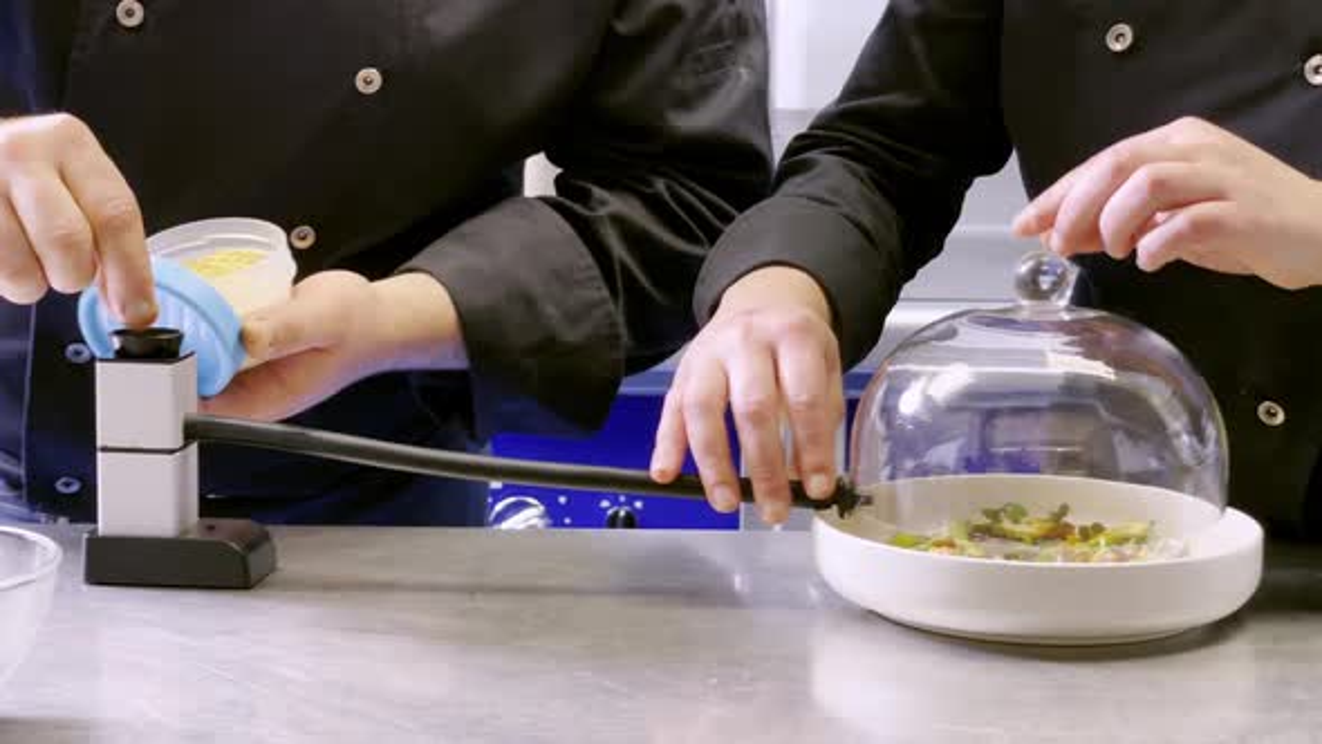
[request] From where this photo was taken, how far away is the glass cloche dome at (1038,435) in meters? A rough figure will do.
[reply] 1.8
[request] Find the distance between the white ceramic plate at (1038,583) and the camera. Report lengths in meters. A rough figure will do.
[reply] 1.5
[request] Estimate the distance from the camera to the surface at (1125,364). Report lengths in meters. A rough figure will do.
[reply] 1.7
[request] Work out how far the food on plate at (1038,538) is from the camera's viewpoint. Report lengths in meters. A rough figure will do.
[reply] 1.7
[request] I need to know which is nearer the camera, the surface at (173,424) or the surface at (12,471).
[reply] surface at (173,424)
